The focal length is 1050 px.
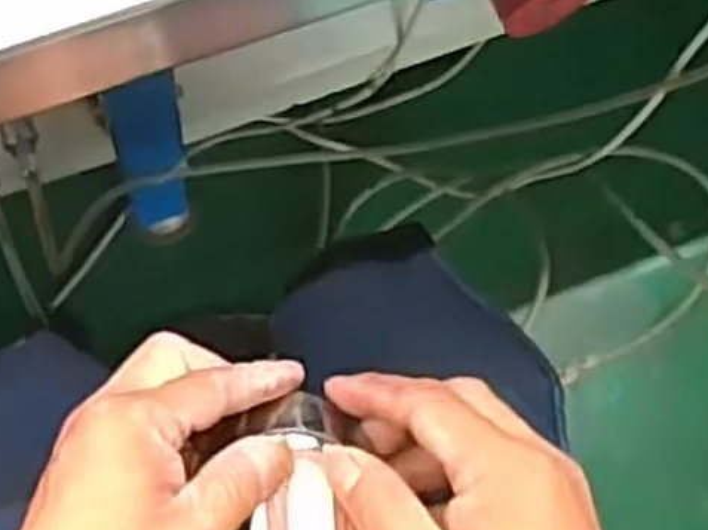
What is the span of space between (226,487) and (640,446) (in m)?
0.76

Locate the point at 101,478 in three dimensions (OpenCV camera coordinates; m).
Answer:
(-0.085, 0.072, 0.357)

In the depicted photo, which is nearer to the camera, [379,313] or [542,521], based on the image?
[542,521]

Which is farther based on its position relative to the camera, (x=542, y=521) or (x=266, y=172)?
(x=266, y=172)

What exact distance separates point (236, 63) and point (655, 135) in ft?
1.62

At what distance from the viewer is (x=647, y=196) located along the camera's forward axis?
1117 millimetres

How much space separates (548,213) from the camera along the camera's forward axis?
1015 millimetres

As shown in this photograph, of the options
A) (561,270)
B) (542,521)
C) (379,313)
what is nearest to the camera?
(542,521)

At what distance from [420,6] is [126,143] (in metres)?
0.25

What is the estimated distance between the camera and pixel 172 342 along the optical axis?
0.42 metres

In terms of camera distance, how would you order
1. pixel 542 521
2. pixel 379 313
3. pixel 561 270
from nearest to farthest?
pixel 542 521 → pixel 379 313 → pixel 561 270

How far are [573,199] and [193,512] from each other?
720mm

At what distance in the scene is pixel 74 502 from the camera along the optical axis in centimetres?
35.1

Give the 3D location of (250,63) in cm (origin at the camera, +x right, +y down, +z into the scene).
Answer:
(-8.6, -16.8, 86.1)

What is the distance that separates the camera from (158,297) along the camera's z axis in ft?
3.36

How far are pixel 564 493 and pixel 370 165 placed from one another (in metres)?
0.72

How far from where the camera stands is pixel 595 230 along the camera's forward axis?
3.454ft

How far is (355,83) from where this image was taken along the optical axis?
86.6 cm

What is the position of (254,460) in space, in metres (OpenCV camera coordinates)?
(-0.038, 0.072, 0.400)

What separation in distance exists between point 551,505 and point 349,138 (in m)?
0.74

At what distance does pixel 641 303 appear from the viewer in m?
1.08

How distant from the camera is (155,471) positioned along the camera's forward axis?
366 mm

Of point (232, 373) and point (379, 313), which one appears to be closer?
point (232, 373)
